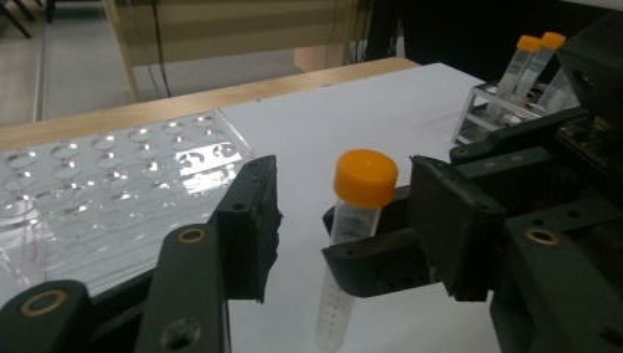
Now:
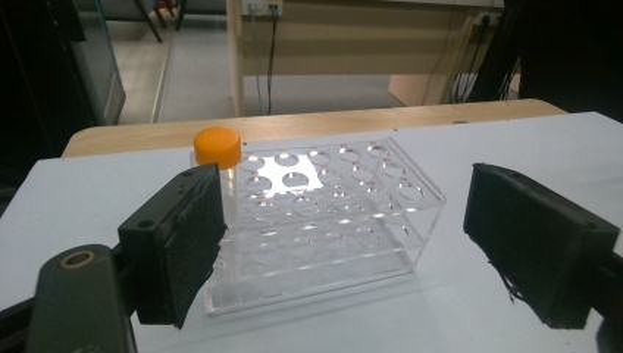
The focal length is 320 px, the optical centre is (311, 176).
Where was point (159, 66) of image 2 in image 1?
[32, 67]
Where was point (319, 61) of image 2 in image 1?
[213, 42]
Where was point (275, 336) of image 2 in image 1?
hidden
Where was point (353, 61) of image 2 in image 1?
[249, 38]
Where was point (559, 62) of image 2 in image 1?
[430, 21]
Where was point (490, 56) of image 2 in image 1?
[374, 21]
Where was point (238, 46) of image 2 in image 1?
[119, 35]
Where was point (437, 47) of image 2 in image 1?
[328, 17]
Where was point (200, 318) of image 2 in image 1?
hidden
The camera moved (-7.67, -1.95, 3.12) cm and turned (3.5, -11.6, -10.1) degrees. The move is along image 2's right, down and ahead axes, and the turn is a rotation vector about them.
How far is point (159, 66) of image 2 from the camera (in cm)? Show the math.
Same point in image 1: (32, 67)
Lens distortion: small
Without the rotation = (32, 67) rotated by (-3.5, 11.6, 10.1) degrees = (151, 66)
Parallax in x = 151 − 159 = -8 px, too small to triangulate
Depth ≈ 243.3 cm
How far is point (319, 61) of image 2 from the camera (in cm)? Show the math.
Same point in image 1: (213, 42)
Lens distortion: small
Without the rotation = (213, 42) rotated by (-3.5, 11.6, 10.1) degrees = (303, 60)
Parallax in x = 303 − 319 = -16 px
Pixels from centre = 303 − 311 = -8 px
Depth = (focal length × move right − pixels from centre × move ahead) / parallax = (320 × (-7.67) − (-8) × 3.12) / (-16) = (-2454.4 − (-24.96)) / (-16) = -2429.44 / (-16) = 151.8 cm
